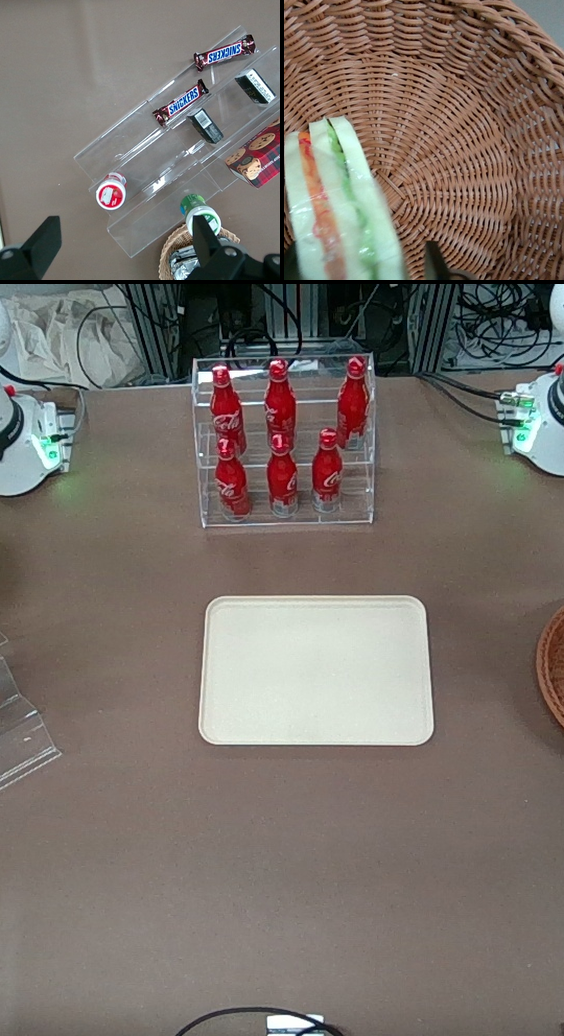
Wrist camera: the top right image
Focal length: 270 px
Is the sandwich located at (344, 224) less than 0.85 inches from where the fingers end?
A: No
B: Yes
A
